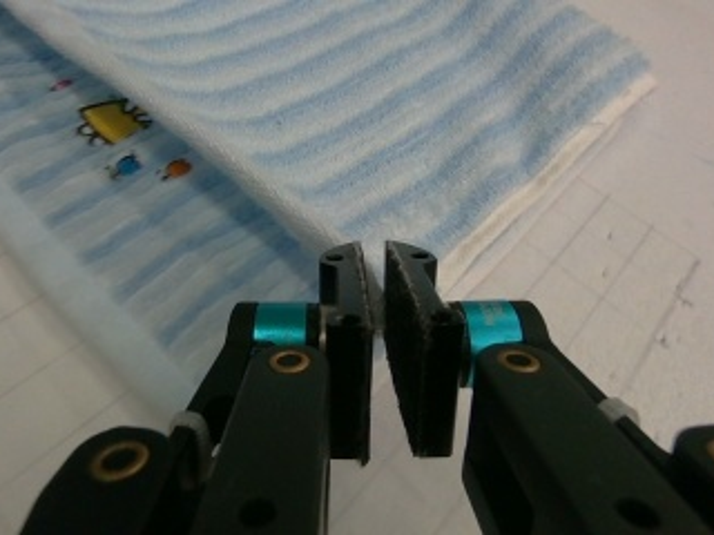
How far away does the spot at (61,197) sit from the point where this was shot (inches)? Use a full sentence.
In this image, the depth of the spot at (61,197) is roughly 5.8 inches.
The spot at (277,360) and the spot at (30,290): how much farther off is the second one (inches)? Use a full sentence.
The distance from the camera to the spot at (30,290) exceeds that to the spot at (277,360) by 2.4 inches.
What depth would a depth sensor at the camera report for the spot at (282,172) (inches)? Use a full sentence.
Relative to the camera, the spot at (282,172) sits at a depth of 6.7 inches.
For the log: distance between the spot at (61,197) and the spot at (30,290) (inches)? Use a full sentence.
From the spot at (61,197) to the spot at (30,290) it is 1.4 inches.
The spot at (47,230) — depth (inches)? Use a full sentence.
From the viewpoint of this photo, the spot at (47,230) is 5.5 inches away.
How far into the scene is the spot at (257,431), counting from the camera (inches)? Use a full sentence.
From the lens, the spot at (257,431) is about 2.1 inches away.
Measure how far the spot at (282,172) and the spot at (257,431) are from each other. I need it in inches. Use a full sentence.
The spot at (257,431) lies at a distance from the spot at (282,172) of about 5.1 inches.
